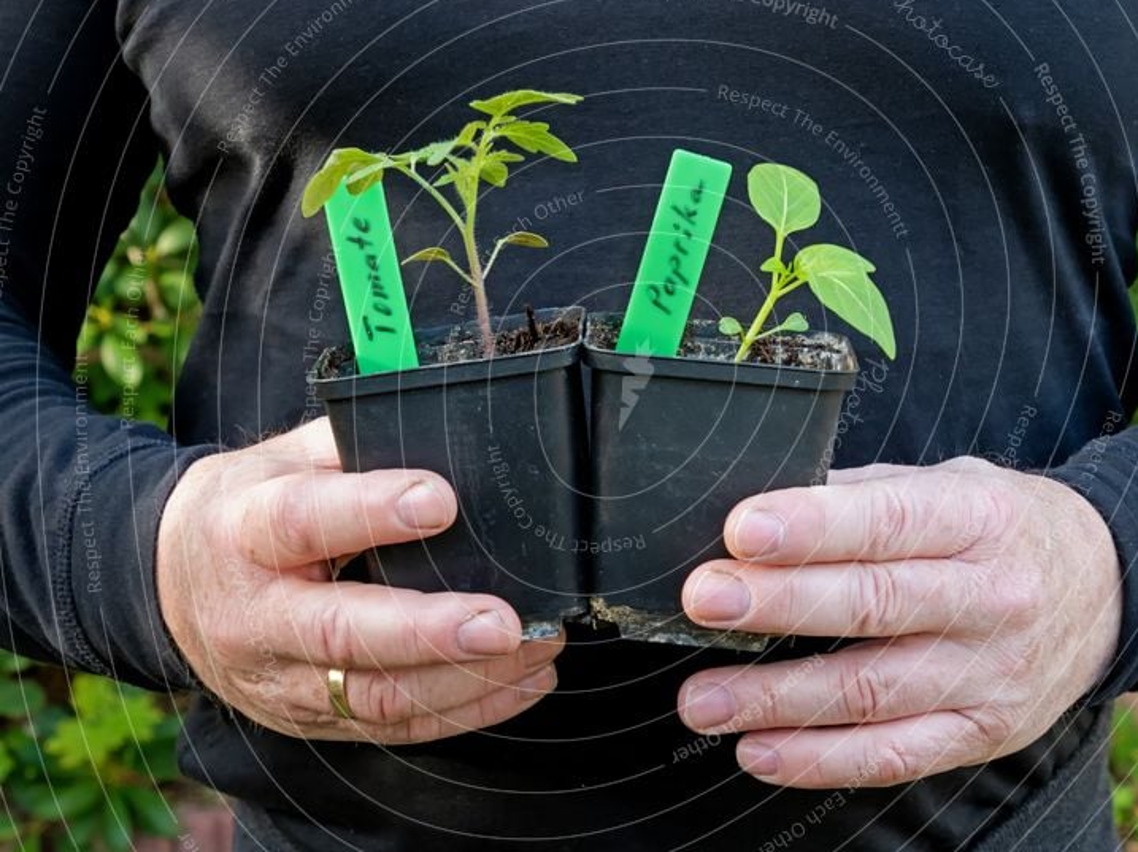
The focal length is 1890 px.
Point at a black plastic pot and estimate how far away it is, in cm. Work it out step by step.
Pixel: (694, 464)
Edge pixels: (602, 616), (799, 337)
Size in the image = √((799 − 602)² + (616 − 337)²) = 342 px
True size ≈ 8.9 cm
Depth = focal length × true size ÷ size in the image = 1890 × 8.9 ÷ 342 = 49.2 cm
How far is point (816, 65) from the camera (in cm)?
58.0
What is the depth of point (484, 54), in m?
0.577
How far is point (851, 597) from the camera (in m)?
0.497
